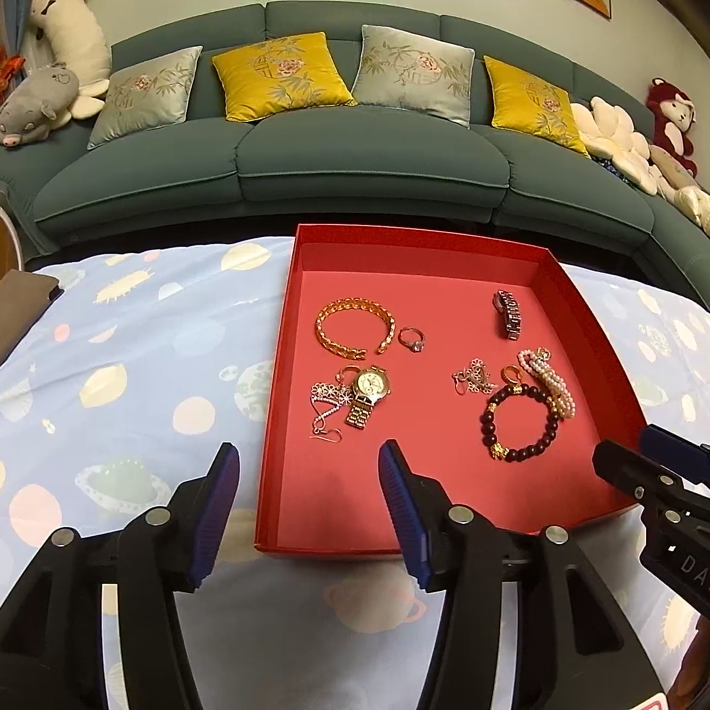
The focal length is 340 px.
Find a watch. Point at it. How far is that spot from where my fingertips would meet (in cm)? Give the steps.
Where the fingertips would meet: at (309, 455), depth ≈ 13.1 cm
Watch: at (370, 385), depth ≈ 20.7 cm
Forward = object depth - fingertip depth = 20.7 - 13.1 = 7.6 cm
Right of the fingertips ≈ 3.7 cm
Down from the fingertips ≈ -2.3 cm
Distance = √(forward² + right² + down²) = √(7.6² + 3.7² + (-2.3)²) = 8.8 cm
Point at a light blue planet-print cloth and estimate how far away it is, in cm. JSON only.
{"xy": [118, 397], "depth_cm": 22.3}
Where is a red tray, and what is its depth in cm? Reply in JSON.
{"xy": [321, 501], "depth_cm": 17.7}
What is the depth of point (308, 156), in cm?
69.0
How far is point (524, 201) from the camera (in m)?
0.703
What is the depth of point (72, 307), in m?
0.292
